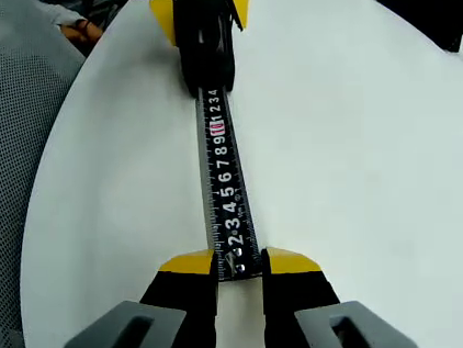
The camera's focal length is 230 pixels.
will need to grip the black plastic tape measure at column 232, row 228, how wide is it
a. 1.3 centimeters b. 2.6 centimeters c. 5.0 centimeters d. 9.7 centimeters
b.
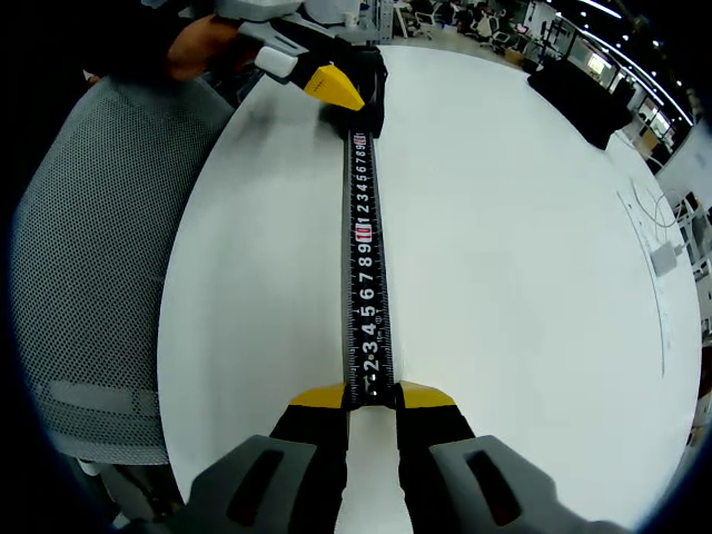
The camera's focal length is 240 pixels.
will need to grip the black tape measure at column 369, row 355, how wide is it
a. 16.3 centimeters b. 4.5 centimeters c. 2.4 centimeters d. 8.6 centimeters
c.
